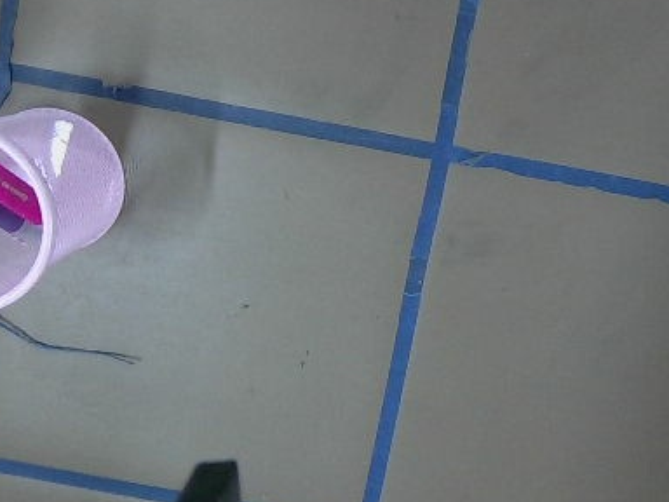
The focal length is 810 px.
### Is the cup at (79,183) to the gripper's left or to its right?
My answer: left.

### What depth does the camera see the cup at (79,183) at?
The camera is 0.401 m from the cup at (79,183).

### how much up/down does the arm need to go, in the gripper frame, to face the cup at (79,183) straight on
Approximately 0.030 m up.

